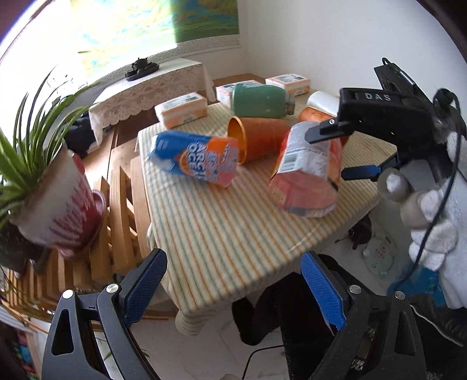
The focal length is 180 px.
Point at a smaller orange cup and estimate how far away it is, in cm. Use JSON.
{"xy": [259, 137], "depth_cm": 23.6}
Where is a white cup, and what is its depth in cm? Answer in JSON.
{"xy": [322, 101], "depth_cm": 30.0}
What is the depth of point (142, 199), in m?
0.27
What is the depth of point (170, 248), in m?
0.20
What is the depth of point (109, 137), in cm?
103.1
